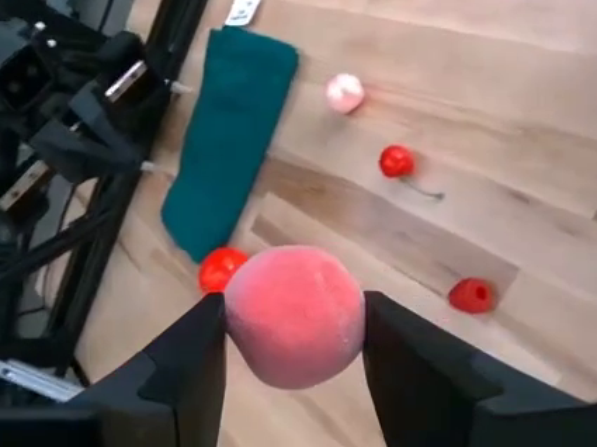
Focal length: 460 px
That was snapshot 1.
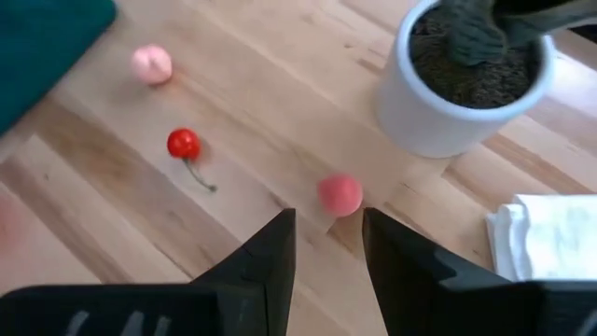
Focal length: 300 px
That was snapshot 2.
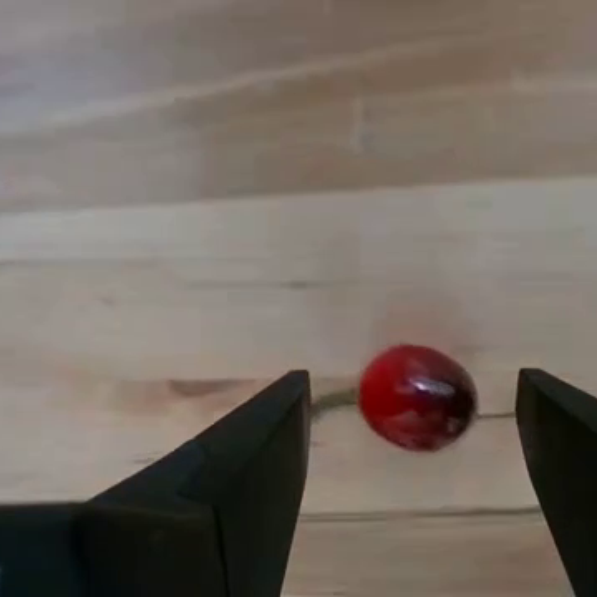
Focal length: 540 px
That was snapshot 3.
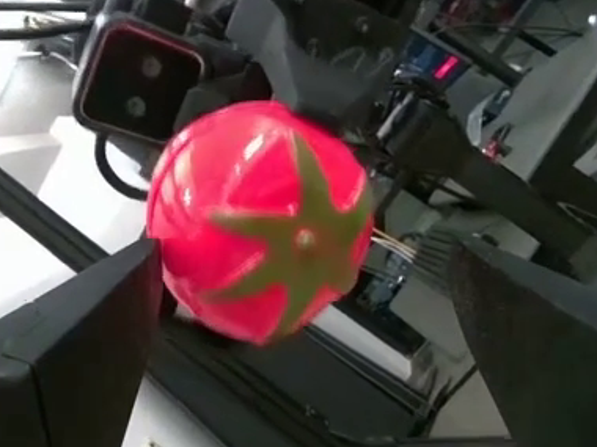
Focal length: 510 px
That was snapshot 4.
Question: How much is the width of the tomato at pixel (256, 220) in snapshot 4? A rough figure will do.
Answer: 2 inches

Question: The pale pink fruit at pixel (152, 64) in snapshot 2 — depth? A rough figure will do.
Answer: 10 inches

